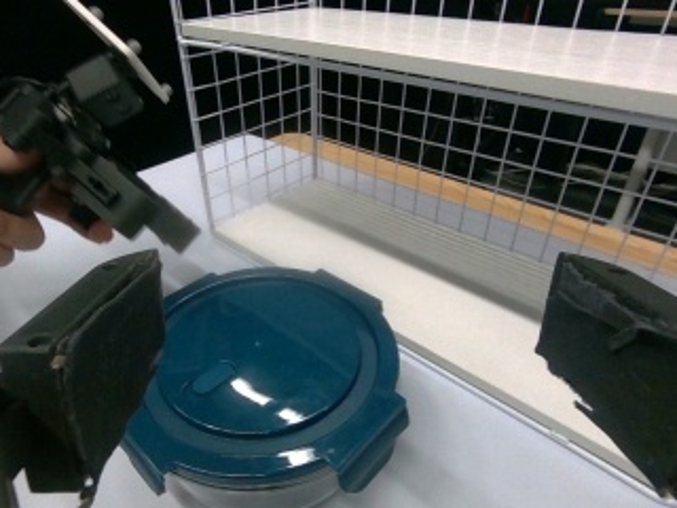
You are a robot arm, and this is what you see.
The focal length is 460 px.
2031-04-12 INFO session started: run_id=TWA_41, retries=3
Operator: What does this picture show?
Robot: A round container with a clip-on lid sits on a white table in front of a wire-mesh shelf, with black gripper jaws on both sides and a hand holding another device at the left.
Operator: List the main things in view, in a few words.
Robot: Lidded container, wire shelf, table, grippers, a hand
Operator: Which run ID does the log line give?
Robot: The run ID is TWA_41.
Operator: Tell me the distance from the viewpoint to the dark teal clip-on lid at [267, 371]. Use centimeters. A rough figure will do. Return JSON.
Robot: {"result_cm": 23}
Operator: Distance of the dark teal clip-on lid at [267, 371] relative to point [424, 312] in centimeters? A rough figure will do. Return JSON.
Robot: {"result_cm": 16}
Operator: What's the distance to point [479, 479] from the camera position in centimeters? A rough figure will do. Return JSON.
Robot: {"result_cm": 26}
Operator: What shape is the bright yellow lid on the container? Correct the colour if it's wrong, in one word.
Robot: Blue
